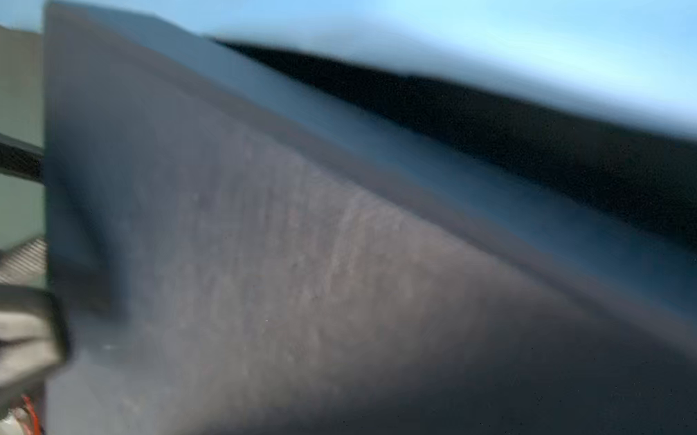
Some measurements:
[request] How far from the camera would you say the spot at pixel (138, 236) is?
[reply] 95 millimetres
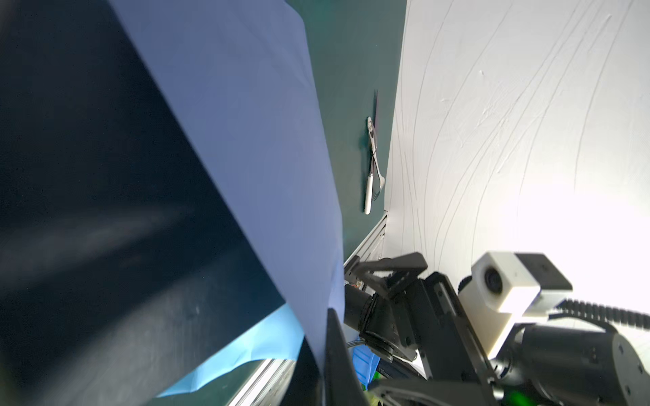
[request] How far from the camera would you say the spot at pixel (386, 135) is?
[reply] 501 millimetres
